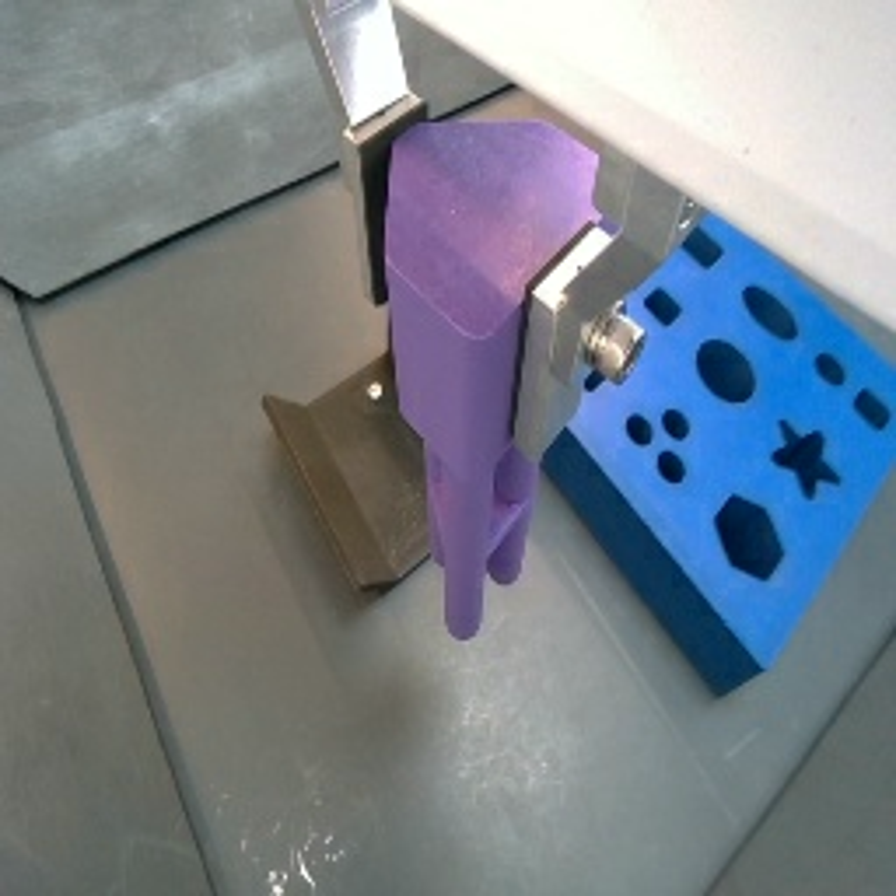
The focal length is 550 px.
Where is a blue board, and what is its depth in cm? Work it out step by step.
Pixel: (754, 432)
Opposite edges: (622, 564), (846, 328)
Apparent size = sqrt((846 - 622)^2 + (564 - 328)^2) = 325 px
Real size ≈ 22.9 cm
Depth = focal length * real size / apparent size = 550 * 22.9 / 325 = 38.8 cm
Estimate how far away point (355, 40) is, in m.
0.123
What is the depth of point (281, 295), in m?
0.438
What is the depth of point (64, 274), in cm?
41.6
